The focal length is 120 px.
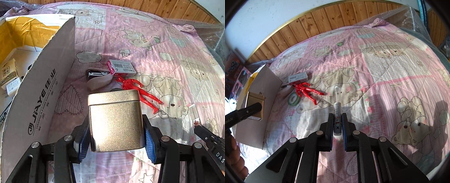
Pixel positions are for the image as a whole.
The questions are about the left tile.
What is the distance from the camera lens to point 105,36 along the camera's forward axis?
0.343m

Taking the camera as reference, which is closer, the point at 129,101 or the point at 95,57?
the point at 129,101

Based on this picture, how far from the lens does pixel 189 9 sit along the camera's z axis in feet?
1.431

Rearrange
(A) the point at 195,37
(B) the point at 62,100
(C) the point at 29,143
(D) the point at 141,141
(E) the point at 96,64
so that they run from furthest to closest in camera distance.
(A) the point at 195,37
(E) the point at 96,64
(B) the point at 62,100
(C) the point at 29,143
(D) the point at 141,141

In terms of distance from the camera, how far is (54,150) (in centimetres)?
6.7

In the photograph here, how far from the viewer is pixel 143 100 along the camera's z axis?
248 millimetres

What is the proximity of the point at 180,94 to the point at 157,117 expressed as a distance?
0.117 m

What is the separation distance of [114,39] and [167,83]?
218mm

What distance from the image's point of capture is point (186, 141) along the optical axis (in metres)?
0.221

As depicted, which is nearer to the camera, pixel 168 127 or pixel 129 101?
pixel 129 101

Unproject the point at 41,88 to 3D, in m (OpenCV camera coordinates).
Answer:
(-0.097, -0.004, 0.134)

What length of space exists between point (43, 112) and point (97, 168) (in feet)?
0.429

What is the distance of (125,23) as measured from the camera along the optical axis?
419mm

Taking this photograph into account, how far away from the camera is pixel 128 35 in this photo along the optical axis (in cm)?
37.3

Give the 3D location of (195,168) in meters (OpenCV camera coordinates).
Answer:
(0.050, 0.048, 0.043)

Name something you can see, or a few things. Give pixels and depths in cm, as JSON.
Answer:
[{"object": "gold tin", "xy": [114, 120], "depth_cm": 9.1}, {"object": "cardboard box", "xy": [42, 94], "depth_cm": 13.9}]

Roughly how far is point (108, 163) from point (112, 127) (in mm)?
134

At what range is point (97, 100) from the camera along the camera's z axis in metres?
0.098
